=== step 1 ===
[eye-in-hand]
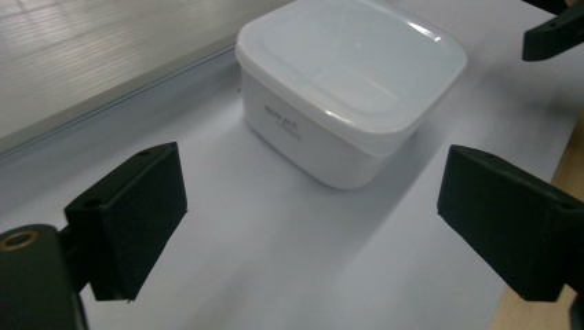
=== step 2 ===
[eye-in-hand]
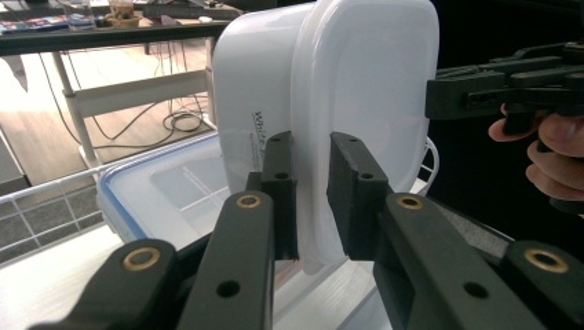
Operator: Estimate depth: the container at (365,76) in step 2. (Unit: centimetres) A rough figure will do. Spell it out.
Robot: Fifteen centimetres
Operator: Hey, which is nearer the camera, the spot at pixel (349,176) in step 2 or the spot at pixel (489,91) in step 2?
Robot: The spot at pixel (349,176) in step 2
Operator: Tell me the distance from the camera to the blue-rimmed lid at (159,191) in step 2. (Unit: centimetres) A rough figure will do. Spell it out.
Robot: Nineteen centimetres
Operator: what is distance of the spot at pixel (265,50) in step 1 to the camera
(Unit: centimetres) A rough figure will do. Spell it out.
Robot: Sixteen centimetres
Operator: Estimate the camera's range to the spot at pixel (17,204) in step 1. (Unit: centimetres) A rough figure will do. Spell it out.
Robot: Sixteen centimetres
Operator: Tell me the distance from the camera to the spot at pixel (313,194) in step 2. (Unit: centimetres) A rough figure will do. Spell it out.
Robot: Thirteen centimetres
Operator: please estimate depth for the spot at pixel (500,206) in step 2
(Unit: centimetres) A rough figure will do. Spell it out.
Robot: Sixty-seven centimetres
